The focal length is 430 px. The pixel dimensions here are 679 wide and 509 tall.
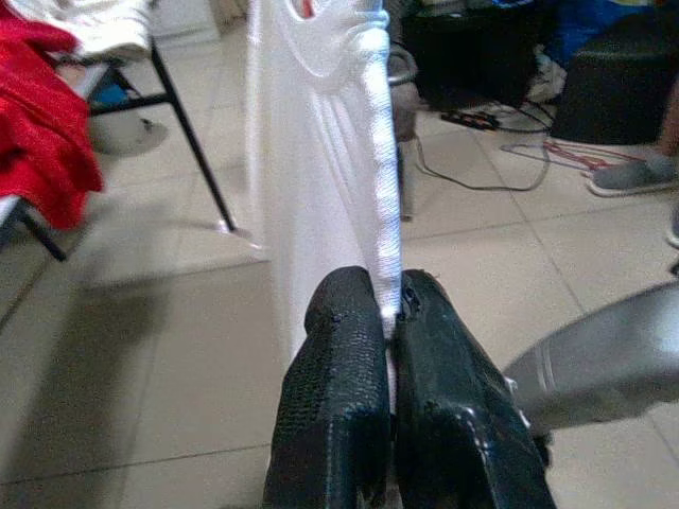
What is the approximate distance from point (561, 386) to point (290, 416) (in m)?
0.441

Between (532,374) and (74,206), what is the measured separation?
0.562 meters

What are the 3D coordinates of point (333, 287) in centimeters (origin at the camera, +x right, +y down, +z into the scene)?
(-0.2, 0.6, 7.7)

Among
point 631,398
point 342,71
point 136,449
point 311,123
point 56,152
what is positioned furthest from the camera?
point 136,449

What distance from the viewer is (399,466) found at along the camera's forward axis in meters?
0.065

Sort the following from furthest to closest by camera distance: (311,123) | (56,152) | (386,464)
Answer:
(56,152)
(311,123)
(386,464)

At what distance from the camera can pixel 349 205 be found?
98mm

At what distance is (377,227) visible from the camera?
76 millimetres

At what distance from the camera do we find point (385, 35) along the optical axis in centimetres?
8.1

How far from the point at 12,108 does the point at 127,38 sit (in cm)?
28.5

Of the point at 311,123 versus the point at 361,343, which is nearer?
the point at 361,343

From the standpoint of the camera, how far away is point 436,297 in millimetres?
74

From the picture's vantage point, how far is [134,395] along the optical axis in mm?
1067

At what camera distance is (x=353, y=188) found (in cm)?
9.3

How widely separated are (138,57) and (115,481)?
0.863m

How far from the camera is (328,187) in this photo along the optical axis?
121 millimetres

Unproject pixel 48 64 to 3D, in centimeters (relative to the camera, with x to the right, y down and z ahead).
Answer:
(-43.2, -27.3, 62.6)

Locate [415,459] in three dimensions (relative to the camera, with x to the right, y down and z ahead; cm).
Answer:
(1.0, 3.0, 6.1)

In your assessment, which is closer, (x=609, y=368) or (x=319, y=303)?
(x=319, y=303)

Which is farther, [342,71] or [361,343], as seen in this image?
[342,71]

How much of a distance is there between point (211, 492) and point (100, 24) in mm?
909

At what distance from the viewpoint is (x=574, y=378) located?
0.419 meters
